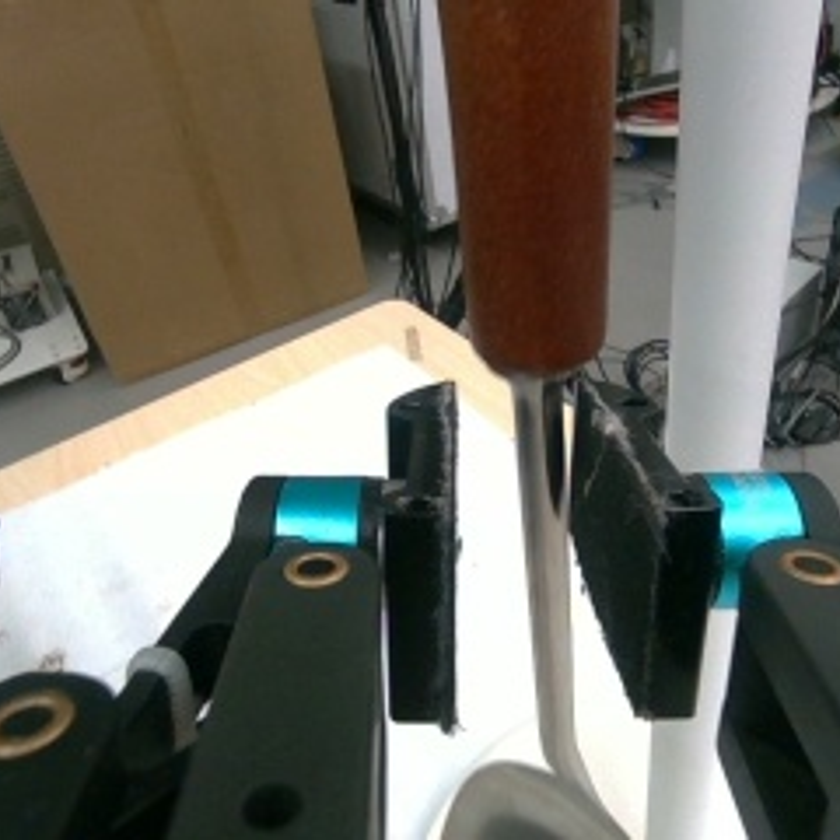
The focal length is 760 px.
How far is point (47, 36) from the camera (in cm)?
152.2
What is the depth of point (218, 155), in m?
1.815
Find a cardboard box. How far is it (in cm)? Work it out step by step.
Location: (155, 96)
Edges: (33, 195), (324, 83)
Span in the image = √((324 − 33)² + (195 − 83)²) = 312 px
Actual span ≈ 72.2 cm
Distance from the camera = focal length × actual span / span in the image = 760 × 72.2 / 312 = 175.9 cm
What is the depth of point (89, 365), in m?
2.041
